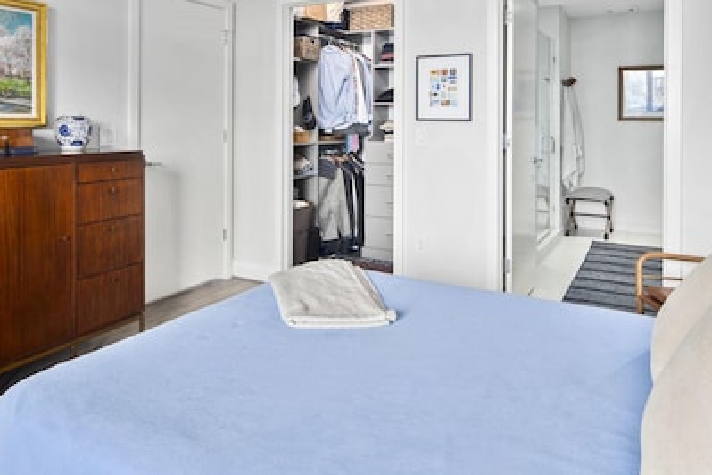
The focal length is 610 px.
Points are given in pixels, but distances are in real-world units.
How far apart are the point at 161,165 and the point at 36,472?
10.0ft

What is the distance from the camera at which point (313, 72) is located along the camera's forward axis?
16.9 feet

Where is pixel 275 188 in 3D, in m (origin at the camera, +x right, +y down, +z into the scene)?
(-0.60, -0.37, 4.55)

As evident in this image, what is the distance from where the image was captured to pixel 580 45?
6.96m

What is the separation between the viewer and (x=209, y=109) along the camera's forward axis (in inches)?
173

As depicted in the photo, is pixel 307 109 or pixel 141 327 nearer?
pixel 141 327

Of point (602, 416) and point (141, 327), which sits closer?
point (602, 416)

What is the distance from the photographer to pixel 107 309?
320 cm

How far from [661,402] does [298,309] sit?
3.49 feet

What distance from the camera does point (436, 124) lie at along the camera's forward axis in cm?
390

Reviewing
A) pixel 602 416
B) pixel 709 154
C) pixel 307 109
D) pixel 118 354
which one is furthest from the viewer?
pixel 307 109

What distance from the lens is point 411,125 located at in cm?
399

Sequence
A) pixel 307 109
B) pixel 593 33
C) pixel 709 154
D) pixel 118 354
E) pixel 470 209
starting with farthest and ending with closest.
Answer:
pixel 593 33
pixel 307 109
pixel 470 209
pixel 709 154
pixel 118 354

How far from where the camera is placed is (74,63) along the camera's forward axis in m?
3.37

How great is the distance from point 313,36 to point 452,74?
174 centimetres

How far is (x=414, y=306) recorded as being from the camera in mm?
2058

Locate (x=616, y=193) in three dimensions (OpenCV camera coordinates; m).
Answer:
(2.91, -0.50, 6.98)

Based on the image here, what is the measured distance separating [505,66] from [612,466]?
9.76ft

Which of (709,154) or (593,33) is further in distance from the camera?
(593,33)

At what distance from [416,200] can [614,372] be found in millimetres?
2574

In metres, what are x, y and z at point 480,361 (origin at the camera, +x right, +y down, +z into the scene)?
(0.31, 0.31, 1.61)

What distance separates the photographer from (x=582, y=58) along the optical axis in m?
6.96

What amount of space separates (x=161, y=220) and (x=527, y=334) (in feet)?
9.74
